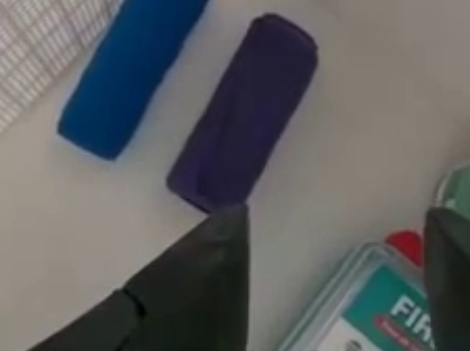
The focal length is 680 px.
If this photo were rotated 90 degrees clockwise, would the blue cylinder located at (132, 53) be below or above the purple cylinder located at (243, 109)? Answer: above
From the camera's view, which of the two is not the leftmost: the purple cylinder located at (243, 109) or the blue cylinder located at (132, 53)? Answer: the purple cylinder
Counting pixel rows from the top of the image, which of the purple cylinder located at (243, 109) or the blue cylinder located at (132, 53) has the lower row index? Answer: the blue cylinder
